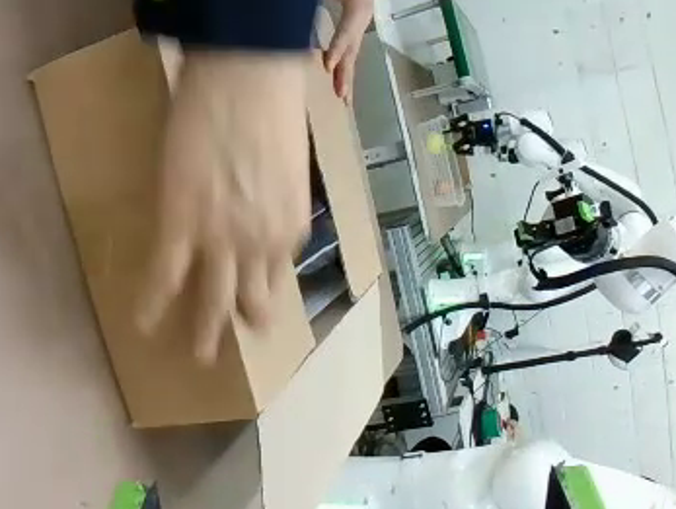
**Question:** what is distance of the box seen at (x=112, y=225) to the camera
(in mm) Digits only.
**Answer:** 431

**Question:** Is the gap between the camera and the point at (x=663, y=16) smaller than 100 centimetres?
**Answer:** Nope

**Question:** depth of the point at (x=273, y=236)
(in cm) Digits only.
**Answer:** 38.8

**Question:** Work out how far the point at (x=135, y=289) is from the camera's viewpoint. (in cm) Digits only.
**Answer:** 43.8

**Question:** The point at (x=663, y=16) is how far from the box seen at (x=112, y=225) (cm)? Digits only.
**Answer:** 319.6

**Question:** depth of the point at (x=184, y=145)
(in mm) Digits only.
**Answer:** 361

